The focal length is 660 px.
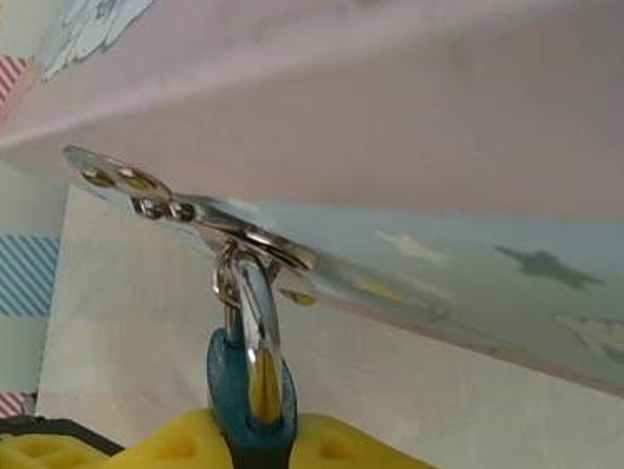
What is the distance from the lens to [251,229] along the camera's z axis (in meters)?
0.09

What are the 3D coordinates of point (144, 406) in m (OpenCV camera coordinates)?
(-0.095, 0.097, 0.368)

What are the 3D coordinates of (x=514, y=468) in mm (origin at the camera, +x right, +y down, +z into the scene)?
(46, 54, 158)

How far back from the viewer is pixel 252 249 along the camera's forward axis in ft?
0.29

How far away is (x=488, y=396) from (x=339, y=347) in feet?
0.21

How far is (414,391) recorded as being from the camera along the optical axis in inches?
7.40

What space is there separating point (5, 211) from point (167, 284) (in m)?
0.36

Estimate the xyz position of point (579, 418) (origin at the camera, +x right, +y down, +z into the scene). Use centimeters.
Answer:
(5.6, 3.9, 14.6)

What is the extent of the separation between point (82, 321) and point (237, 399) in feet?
1.48

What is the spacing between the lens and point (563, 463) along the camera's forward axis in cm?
14.8

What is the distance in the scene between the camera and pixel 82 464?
157mm

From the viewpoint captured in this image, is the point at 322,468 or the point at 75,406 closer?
the point at 322,468

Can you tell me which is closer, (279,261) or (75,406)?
(279,261)

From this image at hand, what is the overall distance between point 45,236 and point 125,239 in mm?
277

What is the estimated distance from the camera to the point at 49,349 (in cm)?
59.6

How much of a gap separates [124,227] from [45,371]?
0.25m

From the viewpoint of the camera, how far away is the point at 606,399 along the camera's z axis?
141 mm

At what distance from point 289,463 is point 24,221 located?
632mm

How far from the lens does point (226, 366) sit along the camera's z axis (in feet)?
0.30

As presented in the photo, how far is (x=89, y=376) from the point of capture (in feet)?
1.54
